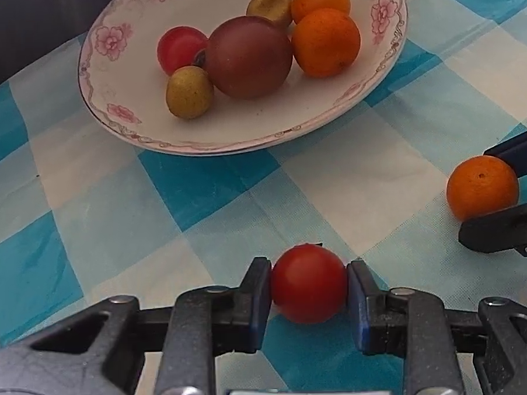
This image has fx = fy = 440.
If a level laser beam moves downward across the image from its top, which of the red tomato located at [308, 284] or the dark plum does it cross first?
the dark plum
If you counted objects on each side of the photo's vertical midline, which side's count, left or right, would leave out the blue-and-white checked cloth located at [13, 231]?
right
Splitting the image down the middle, would the right piece hold more or less of the blue-and-white checked cloth located at [13, 231] than the left piece?
less
